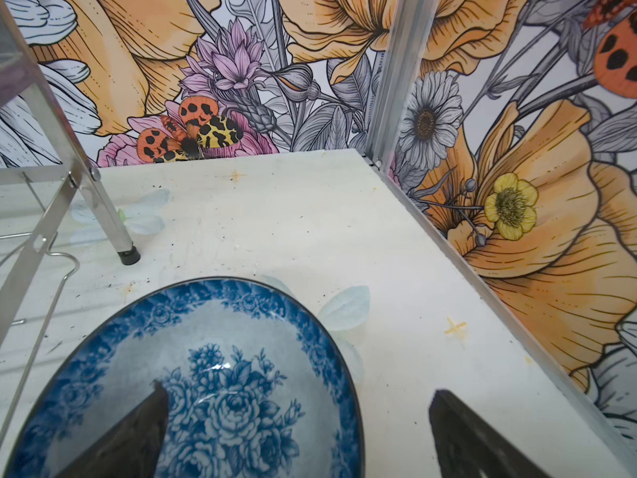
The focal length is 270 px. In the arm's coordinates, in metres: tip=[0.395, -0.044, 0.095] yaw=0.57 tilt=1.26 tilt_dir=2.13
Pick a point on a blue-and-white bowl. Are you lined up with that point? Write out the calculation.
Blue-and-white bowl: at (242, 355)
Where the gripper would land if it went straight down: (292, 441)
Error right in the image ≈ -0.028 m
Error up in the image ≈ 0.036 m
Image right, in the arm's axes = (cos(yaw), sin(yaw)) = (cos(0.57), sin(0.57)) = (0.842, 0.540)
Image up, in the arm's axes = (-sin(yaw), cos(yaw)) = (-0.540, 0.842)
Move = error right · image right + error up · image up = -0.028 · (0.842, 0.540) + 0.036 · (-0.540, 0.842) = (-0.043, 0.015) m
Goal = tip + move = (0.395, -0.044) + (-0.043, 0.015) = (0.352, -0.029) m
Distance to move = √((-0.043)² + 0.015²) = 0.046 m
Lined up (within 0.02 m)? 0.046 ≥ 0.02, so no
